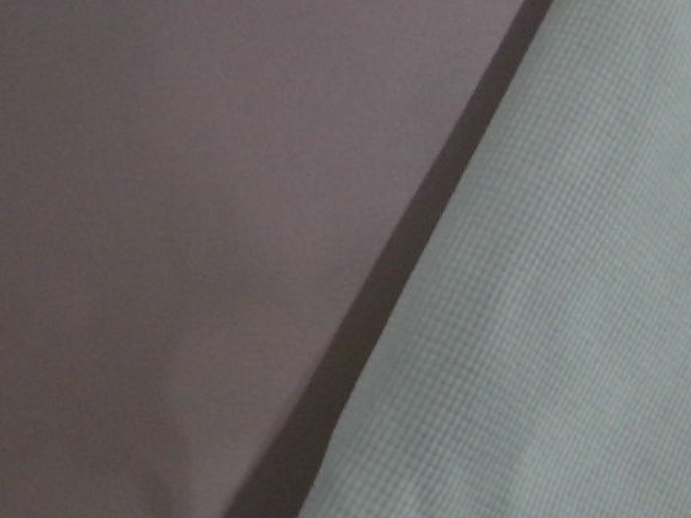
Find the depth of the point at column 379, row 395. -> 170 millimeters.
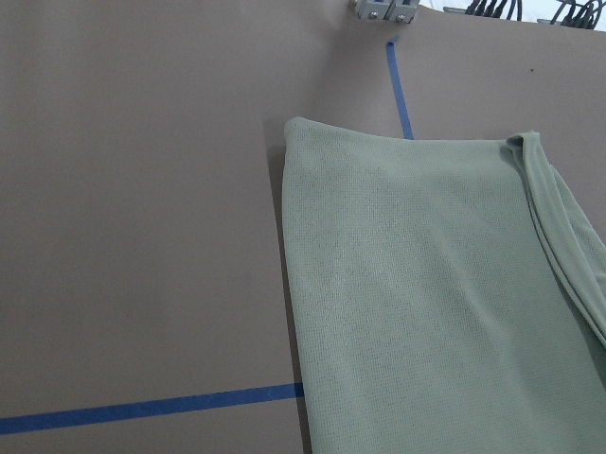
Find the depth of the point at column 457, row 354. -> 368 millimeters.
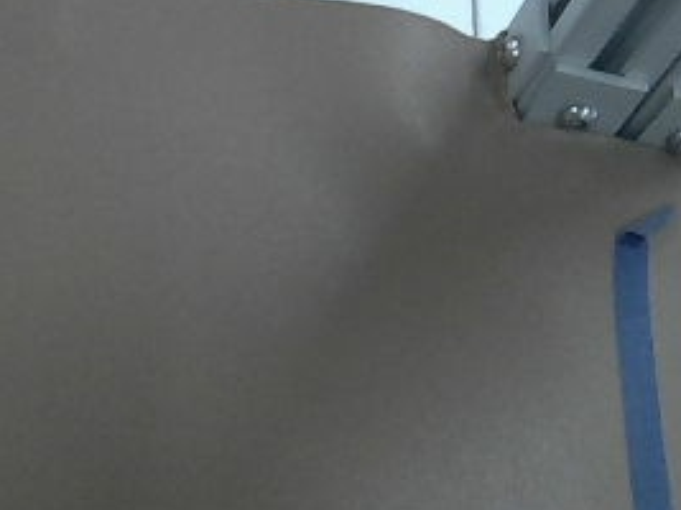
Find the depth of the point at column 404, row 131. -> 324 millimeters.
